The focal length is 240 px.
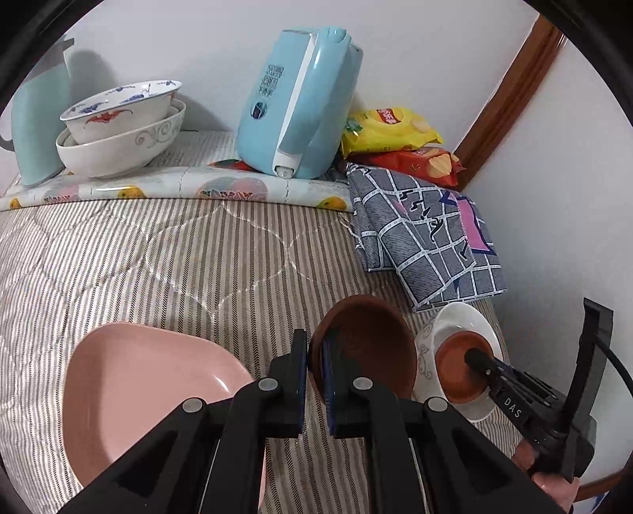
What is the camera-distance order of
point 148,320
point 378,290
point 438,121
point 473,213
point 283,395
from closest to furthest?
point 283,395
point 148,320
point 378,290
point 473,213
point 438,121

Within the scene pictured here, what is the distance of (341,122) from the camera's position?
0.273 m

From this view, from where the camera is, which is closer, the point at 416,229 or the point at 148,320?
the point at 148,320

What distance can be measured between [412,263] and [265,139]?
0.218 metres

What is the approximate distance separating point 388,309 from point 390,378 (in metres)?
0.040

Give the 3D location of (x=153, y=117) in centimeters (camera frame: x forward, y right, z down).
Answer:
(19.3, -18.6, -18.4)

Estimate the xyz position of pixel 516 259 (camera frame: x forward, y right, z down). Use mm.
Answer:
(380, 430, -32)

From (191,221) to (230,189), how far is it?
0.055 meters

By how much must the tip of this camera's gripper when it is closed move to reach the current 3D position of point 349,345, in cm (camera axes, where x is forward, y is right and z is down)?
(0.1, 2.1, 0.5)

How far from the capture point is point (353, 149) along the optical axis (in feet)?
1.074

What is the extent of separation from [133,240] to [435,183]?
39.0cm

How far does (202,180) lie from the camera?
0.764 ft

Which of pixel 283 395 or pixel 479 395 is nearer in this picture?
pixel 283 395

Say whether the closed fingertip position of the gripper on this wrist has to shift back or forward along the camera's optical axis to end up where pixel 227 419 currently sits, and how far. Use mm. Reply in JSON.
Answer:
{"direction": "back", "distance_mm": 74}

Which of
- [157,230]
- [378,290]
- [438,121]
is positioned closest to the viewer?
[157,230]

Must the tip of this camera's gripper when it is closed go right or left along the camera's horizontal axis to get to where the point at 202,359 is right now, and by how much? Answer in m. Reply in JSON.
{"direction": "left", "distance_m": 0.074}

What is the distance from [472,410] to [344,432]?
0.194 m

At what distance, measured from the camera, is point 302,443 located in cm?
15.8

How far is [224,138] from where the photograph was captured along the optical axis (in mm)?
334

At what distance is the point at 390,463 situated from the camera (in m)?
0.042

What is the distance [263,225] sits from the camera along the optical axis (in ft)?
0.853

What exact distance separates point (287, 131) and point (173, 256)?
16.3 cm

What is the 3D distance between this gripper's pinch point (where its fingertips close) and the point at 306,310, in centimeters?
9.2

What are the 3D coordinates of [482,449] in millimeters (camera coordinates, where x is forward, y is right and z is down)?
(41, 46, 48)

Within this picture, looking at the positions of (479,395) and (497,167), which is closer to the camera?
(479,395)

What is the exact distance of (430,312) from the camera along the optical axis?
0.273 m

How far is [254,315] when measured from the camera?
20.4 cm
